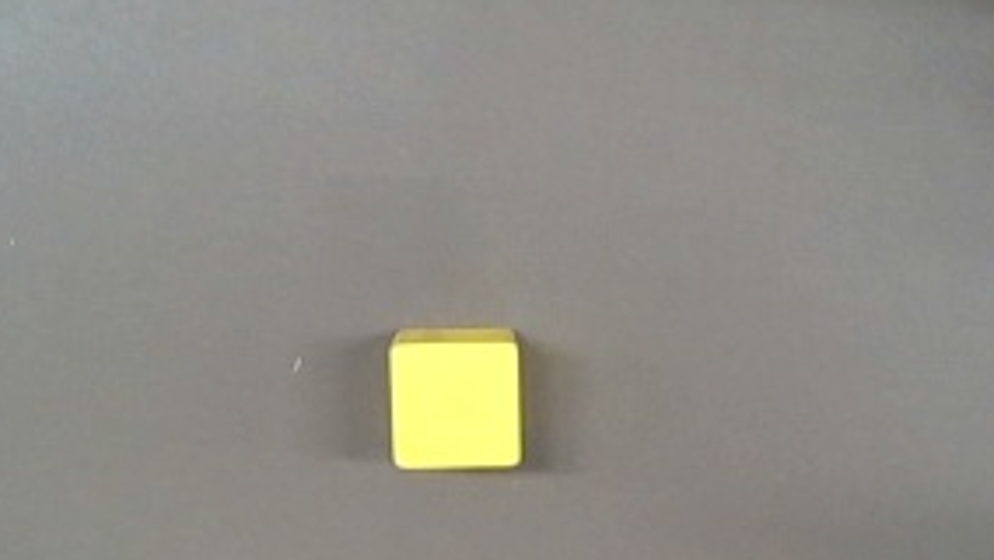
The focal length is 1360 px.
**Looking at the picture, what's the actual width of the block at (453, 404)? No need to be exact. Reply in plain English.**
I'd put it at 5 centimetres.

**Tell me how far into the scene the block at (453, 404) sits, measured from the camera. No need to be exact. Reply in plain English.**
53 centimetres, roughly.

